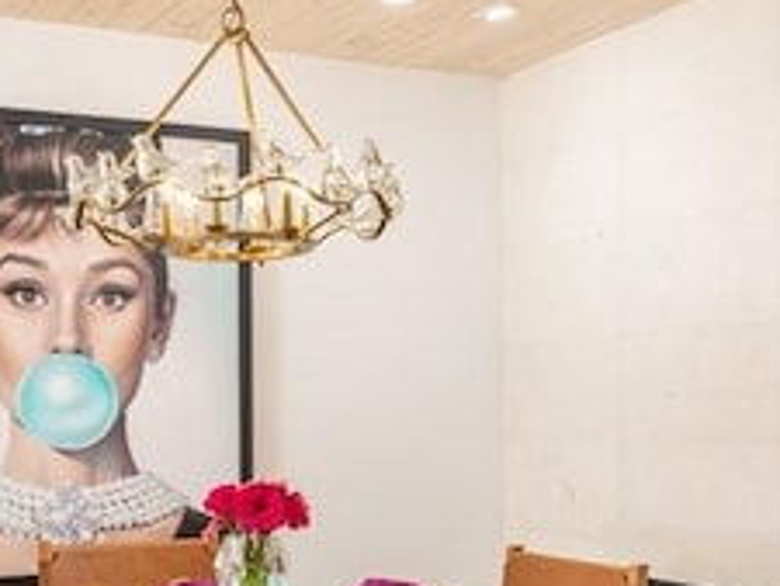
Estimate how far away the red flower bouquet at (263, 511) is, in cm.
271.7
